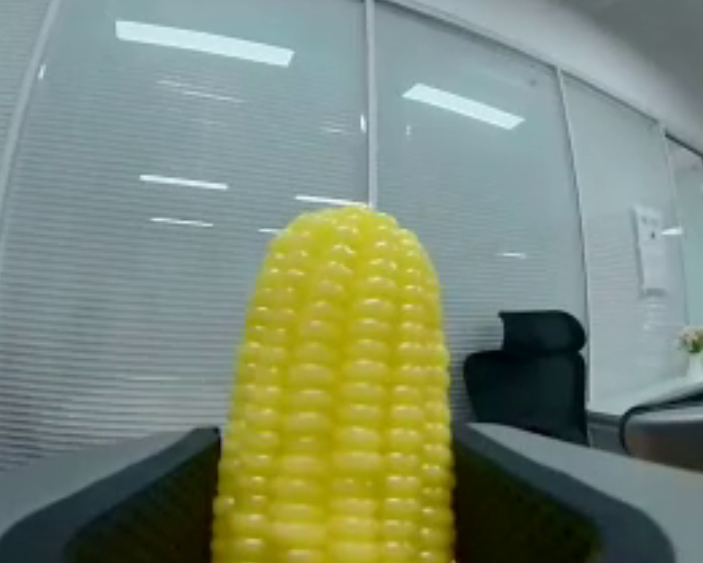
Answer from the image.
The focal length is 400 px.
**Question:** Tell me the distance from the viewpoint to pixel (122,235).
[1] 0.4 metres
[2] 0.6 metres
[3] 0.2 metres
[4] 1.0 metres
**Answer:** [4]

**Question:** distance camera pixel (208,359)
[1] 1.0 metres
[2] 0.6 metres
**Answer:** [1]

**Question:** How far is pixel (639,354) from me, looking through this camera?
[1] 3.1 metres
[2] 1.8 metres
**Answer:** [2]

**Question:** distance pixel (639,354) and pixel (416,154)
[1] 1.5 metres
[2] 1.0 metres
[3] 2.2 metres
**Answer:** [1]

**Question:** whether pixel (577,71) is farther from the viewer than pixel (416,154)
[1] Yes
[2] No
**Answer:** [1]

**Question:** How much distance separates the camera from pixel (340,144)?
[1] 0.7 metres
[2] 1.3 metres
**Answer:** [2]

